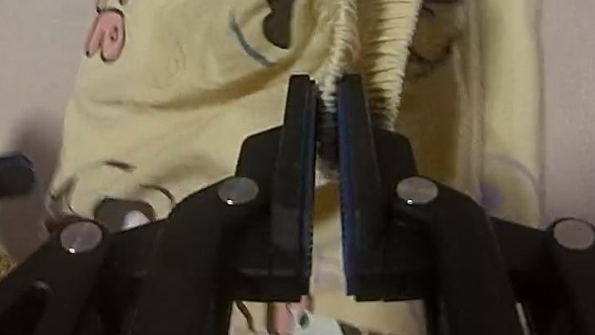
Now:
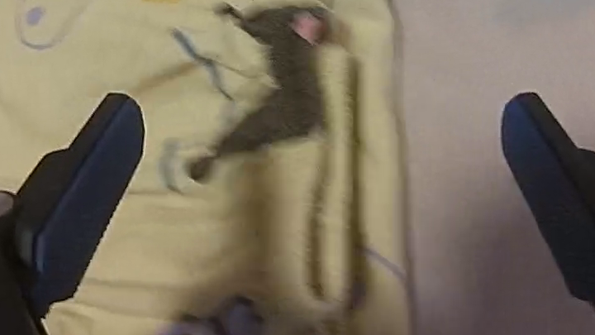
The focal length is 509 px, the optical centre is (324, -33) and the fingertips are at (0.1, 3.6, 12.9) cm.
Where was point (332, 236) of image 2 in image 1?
[472, 145]
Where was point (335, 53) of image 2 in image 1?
out of view
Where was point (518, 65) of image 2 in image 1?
out of view
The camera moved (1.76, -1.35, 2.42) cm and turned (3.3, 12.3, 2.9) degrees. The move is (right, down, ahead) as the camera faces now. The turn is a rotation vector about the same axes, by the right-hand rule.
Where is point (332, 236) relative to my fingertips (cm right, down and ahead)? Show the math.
Match in image 1: (472, 145)
Lens distortion: too large to triangulate
Estimated depth ~ 14.0 cm
Right of the camera ~ 0.2 cm
Down from the camera ~ 8.2 cm
From the fingertips = (right, down, depth) - fingertips = (0.2, 8.2, 14.0) - (0.1, 3.6, 12.9) = (0.1, 4.6, 1.1) cm
Would closing now pinch that exact spot? no
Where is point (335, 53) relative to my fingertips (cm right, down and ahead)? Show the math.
Match in image 1: out of view, so can't triangulate
Estimated depth ~ 17.6 cm
Right of the camera = (x - centre x) * depth / focal length = (335 - 324) * 17.6 / 509 = 0.4 cm
Down from the camera = (y - centre y) * depth / focal length = (53 - (-33)) * 17.6 / 509 = 3.0 cm
From the fingertips = (right, down, depth) - fingertips = (0.4, 3.0, 17.6) - (0.1, 3.6, 12.9) = (0.3, -0.6, 4.7) cm
Would closing now pinch that exact spot? no
